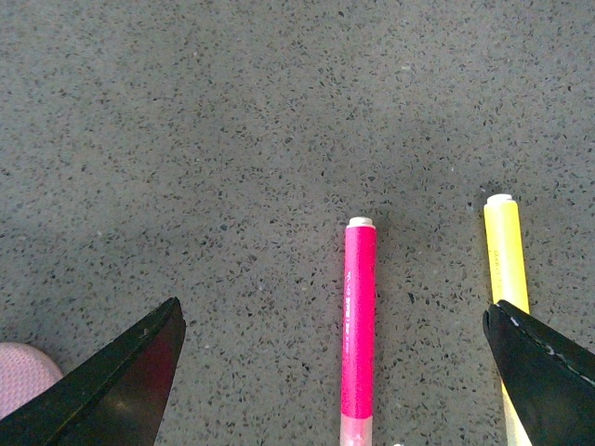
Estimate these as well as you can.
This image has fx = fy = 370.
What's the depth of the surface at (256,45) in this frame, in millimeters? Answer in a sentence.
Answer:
The surface at (256,45) sits 223 mm from the camera.
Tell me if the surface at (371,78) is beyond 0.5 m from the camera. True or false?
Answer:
False.
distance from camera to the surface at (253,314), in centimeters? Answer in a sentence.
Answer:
The surface at (253,314) sits 19.5 cm from the camera.
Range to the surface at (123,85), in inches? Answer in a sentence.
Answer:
The z-distance from the camera to the surface at (123,85) is 9.1 in.
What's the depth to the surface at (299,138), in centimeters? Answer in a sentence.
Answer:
Along the camera's viewing axis, the surface at (299,138) is 20.9 cm out.
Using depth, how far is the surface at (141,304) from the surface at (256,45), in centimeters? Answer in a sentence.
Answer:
The direct distance between the surface at (141,304) and the surface at (256,45) works out to 16.5 cm.
